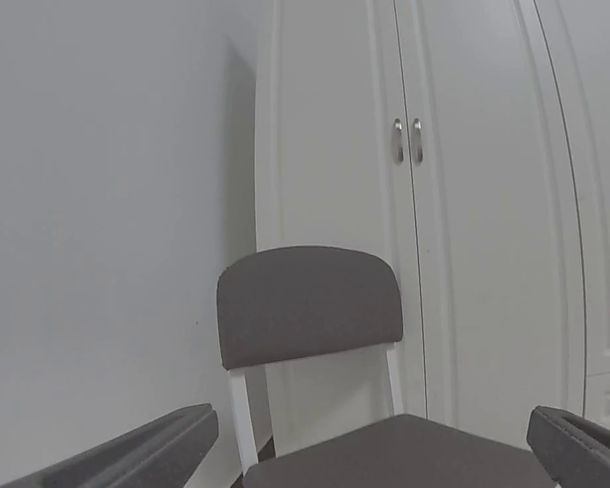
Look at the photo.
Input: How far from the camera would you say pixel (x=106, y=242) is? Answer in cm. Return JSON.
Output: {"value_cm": 67.3}
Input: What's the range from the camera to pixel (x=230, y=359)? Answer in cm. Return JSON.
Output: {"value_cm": 55.3}
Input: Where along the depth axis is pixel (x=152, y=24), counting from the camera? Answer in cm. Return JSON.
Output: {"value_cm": 79.2}
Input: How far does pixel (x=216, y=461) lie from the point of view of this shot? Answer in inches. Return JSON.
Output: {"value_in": 36.2}
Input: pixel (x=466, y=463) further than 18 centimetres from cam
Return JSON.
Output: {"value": true}
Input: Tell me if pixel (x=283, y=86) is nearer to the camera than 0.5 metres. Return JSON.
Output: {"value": false}
